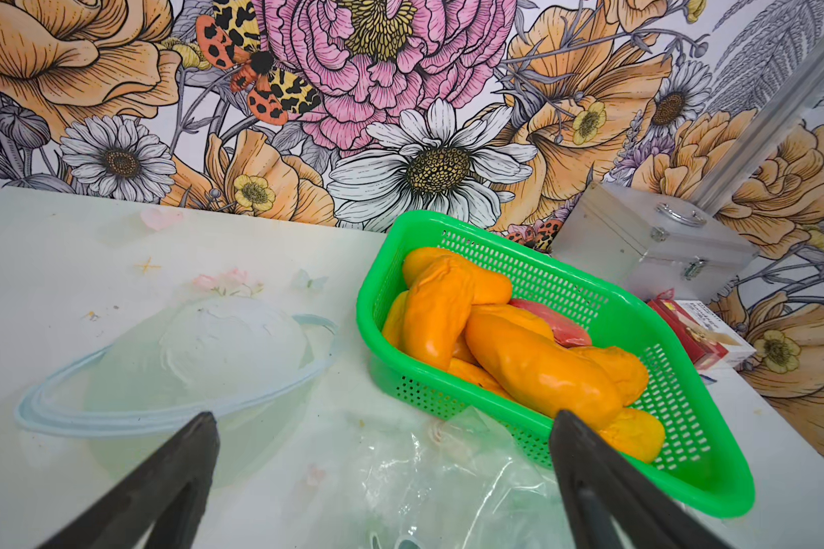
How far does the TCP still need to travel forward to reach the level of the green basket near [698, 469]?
around 129mm
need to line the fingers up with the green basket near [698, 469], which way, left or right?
right
